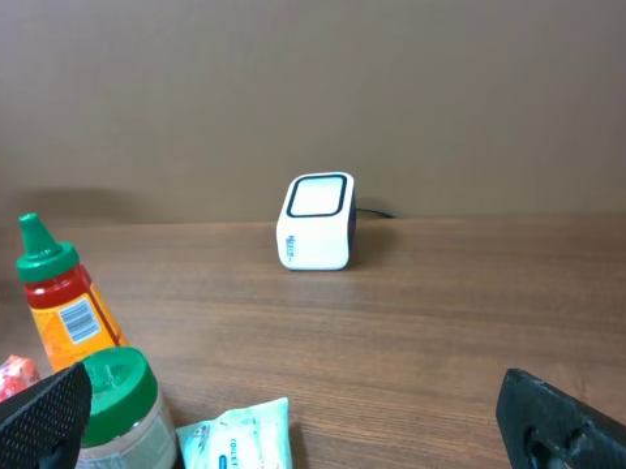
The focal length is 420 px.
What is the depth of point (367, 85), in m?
0.561
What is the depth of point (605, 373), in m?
0.313
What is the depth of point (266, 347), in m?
0.406
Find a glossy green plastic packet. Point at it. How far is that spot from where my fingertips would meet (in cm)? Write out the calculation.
Where the fingertips would meet: pixel (293, 388), depth ≈ 9.5 cm
Glossy green plastic packet: pixel (241, 440), depth ≈ 27.0 cm
Forward = object depth − fingertip depth = 27.0 − 9.5 = 17.5 cm
Right of the fingertips ≈ -3.4 cm
Down from the fingertips ≈ 9.8 cm
Distance = √(forward² + right² + down²) = √(17.5² + (-3.4)² + 9.8²) = 20.3 cm
